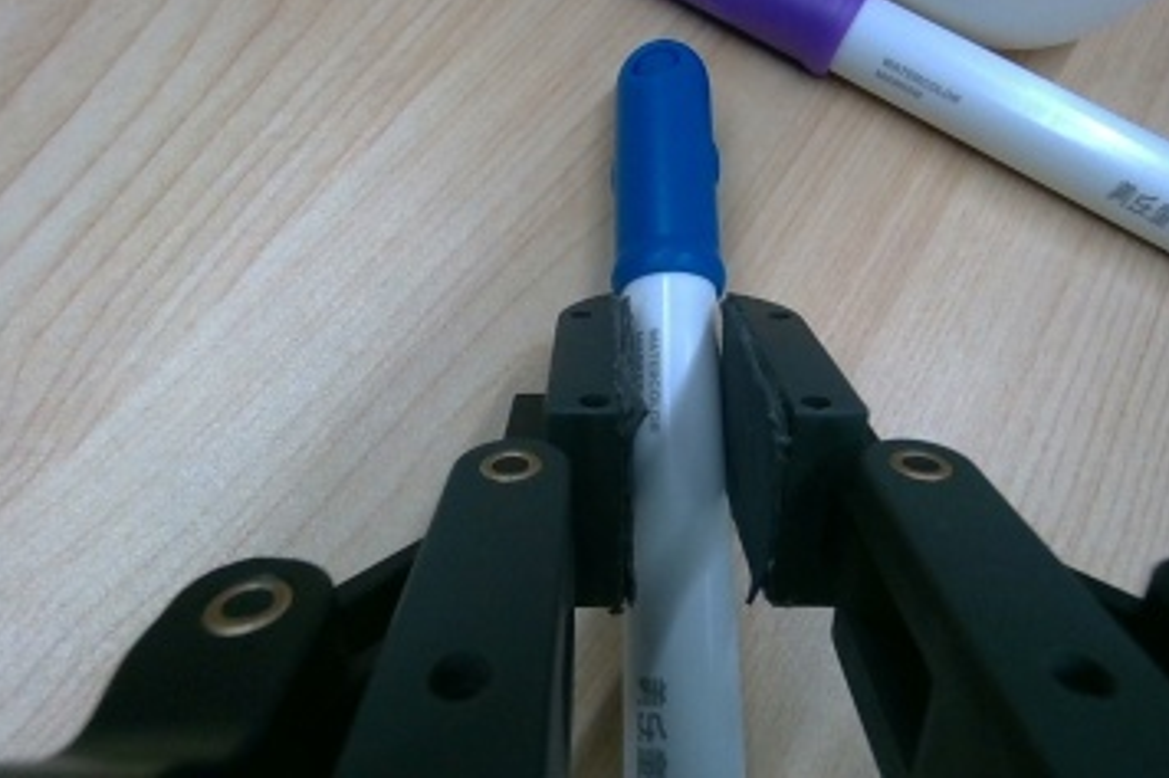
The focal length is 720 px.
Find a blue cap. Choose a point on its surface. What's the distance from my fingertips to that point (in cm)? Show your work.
Where the fingertips would meet: at (662, 353), depth ~ 10.8 cm
Blue cap: at (668, 152), depth ~ 10.5 cm
Forward = object depth - fingertip depth = 10.5 - 10.8 = -0.3 cm
Right of the fingertips ~ 0.1 cm
Down from the fingertips ~ -3.0 cm
Distance = sqrt(forward**2 + right**2 + down**2) = sqrt((-0.3)**2 + 0.1**2 + (-3.0)**2) = 3.0 cm
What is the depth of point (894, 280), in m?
0.125
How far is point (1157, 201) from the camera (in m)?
0.121
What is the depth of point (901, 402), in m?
0.117
